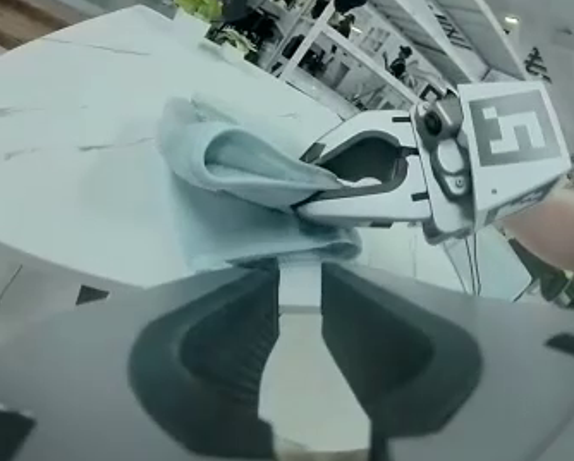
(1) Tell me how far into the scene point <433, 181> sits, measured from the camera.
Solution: 16.8 centimeters from the camera.
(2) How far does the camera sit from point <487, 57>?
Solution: Its depth is about 171.4 centimeters.
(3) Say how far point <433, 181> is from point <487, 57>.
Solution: Around 285.1 centimeters, point to point.
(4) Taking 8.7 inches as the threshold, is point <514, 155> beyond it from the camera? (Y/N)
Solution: N
